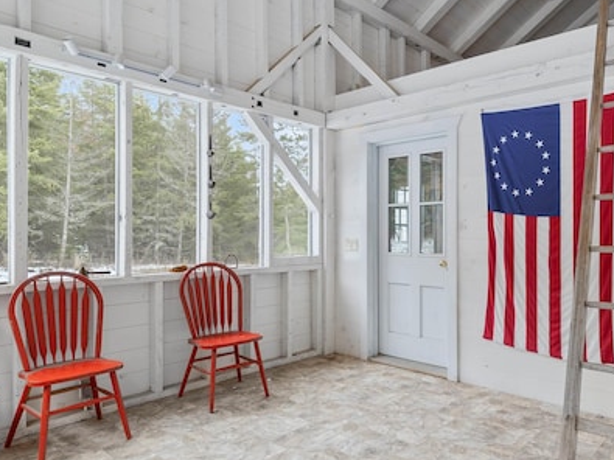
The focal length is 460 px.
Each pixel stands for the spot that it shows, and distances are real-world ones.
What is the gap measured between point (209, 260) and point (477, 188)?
2.33 m

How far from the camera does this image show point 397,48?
564 centimetres

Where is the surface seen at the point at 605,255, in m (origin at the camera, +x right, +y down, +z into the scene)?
(2.02, 0.18, 2.89)

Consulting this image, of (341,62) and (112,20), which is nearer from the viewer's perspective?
(112,20)

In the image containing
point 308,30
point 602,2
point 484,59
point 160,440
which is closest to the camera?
point 602,2

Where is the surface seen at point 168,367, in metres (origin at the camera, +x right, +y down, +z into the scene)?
(-1.07, 1.10, 3.94)

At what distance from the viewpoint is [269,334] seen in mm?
4554

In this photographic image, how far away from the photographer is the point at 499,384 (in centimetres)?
354

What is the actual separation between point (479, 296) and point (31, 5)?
3774 mm

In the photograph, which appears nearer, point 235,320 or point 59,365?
point 59,365

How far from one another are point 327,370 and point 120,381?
1.69 metres

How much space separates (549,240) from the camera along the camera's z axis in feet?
10.5

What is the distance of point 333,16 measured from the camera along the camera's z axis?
195 inches

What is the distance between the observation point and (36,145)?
3.34 meters

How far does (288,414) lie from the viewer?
3334 millimetres

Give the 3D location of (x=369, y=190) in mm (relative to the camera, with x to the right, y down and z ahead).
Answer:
(645, -398, 4626)

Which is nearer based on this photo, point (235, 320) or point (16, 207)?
point (16, 207)

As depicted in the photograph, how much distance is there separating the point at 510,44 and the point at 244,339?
5.60 meters

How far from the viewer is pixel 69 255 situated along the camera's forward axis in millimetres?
3483

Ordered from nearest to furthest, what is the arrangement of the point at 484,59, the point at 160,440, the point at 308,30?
the point at 160,440 → the point at 484,59 → the point at 308,30

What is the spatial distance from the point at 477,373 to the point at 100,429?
2773 millimetres

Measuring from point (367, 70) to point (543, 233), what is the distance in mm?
2357

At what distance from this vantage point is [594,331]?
2.97 metres
